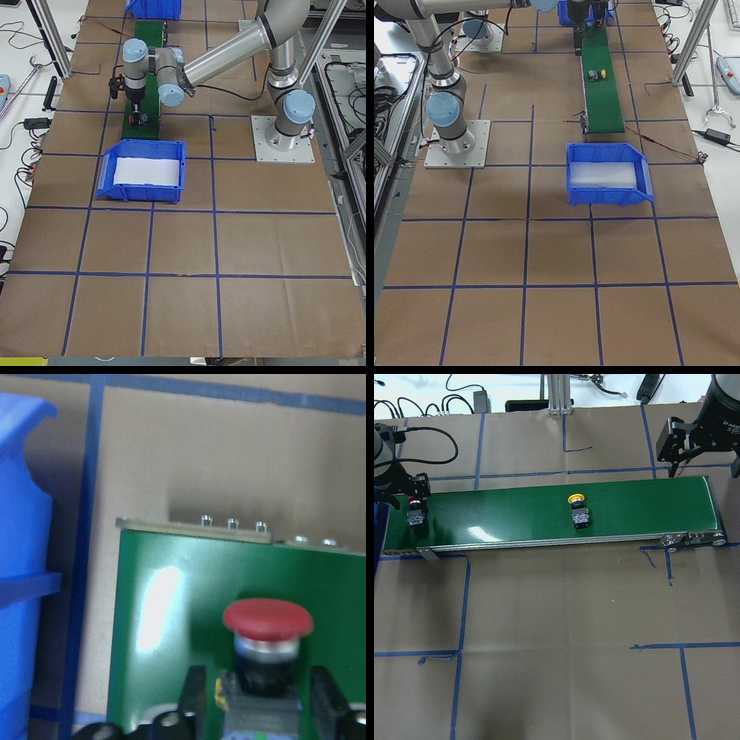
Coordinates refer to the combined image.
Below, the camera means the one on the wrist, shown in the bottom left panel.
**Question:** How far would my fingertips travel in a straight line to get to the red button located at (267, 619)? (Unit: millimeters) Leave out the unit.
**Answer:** 30

